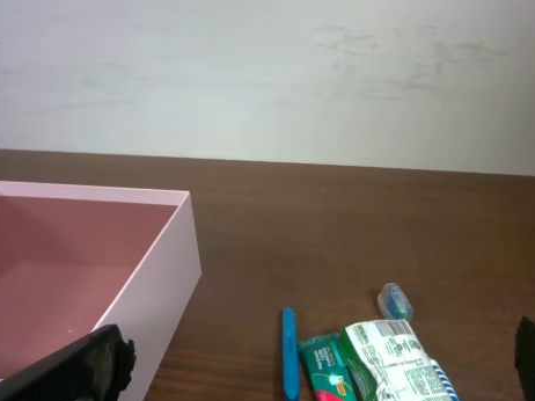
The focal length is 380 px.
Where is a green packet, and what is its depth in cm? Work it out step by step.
Location: (323, 363)
Edge pixels: (312, 384), (348, 373)
Apparent size = √((348 − 312)² + (384 − 373)²) = 38 px
Actual size ≈ 2.6 cm
Distance = focal length × actual size / apparent size = 380 × 2.6 / 38 = 26.0 cm
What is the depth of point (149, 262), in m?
0.250
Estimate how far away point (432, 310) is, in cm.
34.0
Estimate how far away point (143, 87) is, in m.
0.584
